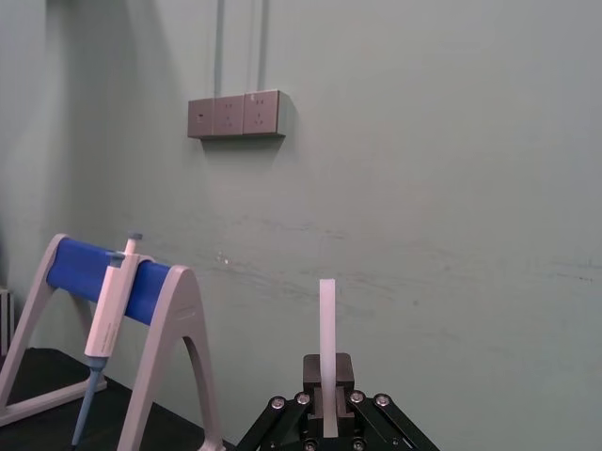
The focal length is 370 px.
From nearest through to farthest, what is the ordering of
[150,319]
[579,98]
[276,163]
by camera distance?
[150,319], [579,98], [276,163]

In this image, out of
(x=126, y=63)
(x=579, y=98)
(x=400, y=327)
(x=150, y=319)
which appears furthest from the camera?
(x=126, y=63)

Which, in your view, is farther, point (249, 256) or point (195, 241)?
point (195, 241)

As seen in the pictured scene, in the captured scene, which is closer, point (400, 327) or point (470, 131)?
point (470, 131)

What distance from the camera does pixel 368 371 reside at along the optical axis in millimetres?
703

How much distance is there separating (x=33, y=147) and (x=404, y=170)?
1.390m

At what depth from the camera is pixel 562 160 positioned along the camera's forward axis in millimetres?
535

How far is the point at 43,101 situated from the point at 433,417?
155.1 centimetres

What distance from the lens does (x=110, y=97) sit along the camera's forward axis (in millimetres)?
1099

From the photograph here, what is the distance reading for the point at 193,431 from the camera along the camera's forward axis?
1.814ft

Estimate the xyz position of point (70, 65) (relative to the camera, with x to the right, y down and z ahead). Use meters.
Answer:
(-0.775, -0.550, 1.211)

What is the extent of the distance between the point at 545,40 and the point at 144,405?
0.718 meters

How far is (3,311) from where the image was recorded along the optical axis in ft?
4.603

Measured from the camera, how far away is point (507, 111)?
569 millimetres

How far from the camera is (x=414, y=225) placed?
0.650m

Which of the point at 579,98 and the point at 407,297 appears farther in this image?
the point at 407,297

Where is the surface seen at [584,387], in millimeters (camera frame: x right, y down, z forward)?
(404, 226, 529)

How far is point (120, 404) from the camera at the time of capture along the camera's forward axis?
0.602 meters

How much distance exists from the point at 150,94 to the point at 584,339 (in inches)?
42.88

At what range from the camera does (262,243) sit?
823mm

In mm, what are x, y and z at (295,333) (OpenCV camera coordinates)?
(-19, 216, 786)

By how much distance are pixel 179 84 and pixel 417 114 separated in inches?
24.58

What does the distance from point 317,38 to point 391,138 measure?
265 millimetres
